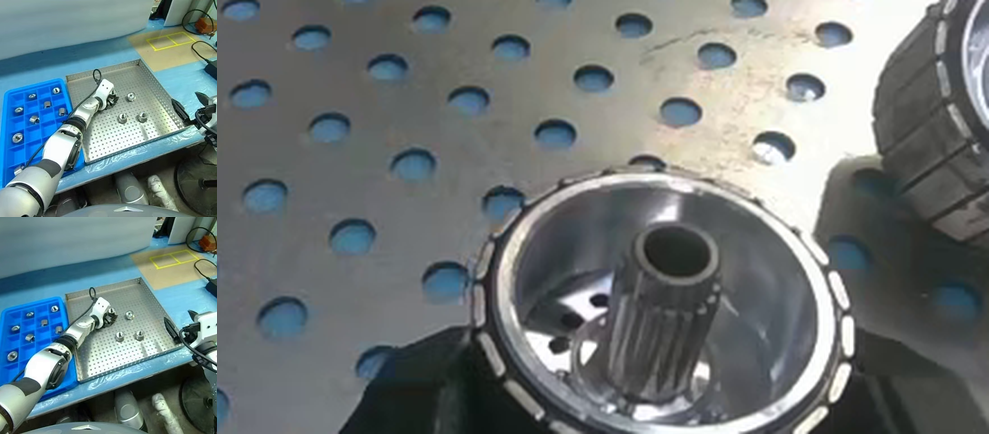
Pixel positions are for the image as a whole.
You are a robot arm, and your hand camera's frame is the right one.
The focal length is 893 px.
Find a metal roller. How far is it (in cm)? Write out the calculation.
Pixel: (658, 369)
Edge pixels: (487, 381), (852, 351)
Span in the image = sqrt((852 - 487)**2 + (381 - 351)**2) = 366 px
Actual span ~ 3.7 cm
Distance = focal length * actual span / span in the image = 893 * 3.7 / 366 = 9.0 cm
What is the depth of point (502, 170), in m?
0.13
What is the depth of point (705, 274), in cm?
8.1
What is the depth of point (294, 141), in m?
0.14
